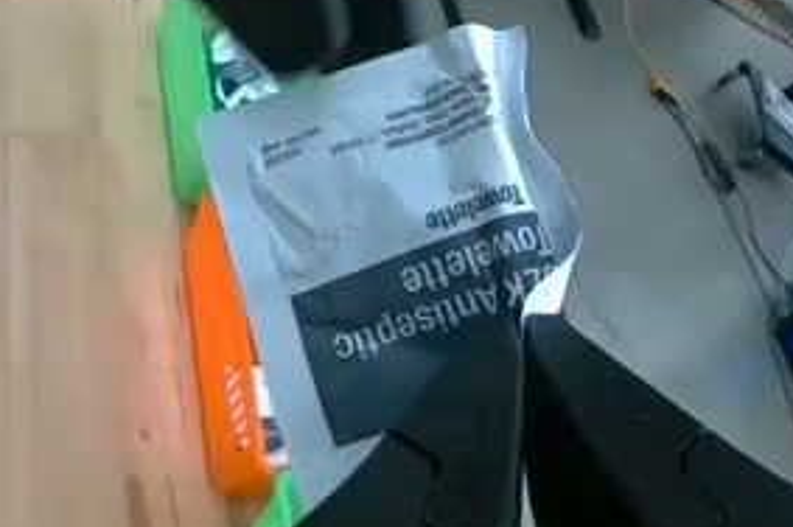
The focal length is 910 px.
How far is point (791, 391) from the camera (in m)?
2.698
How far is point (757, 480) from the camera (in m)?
0.065
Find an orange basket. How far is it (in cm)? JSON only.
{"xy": [242, 472], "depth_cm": 36.9}
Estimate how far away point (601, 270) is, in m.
2.382
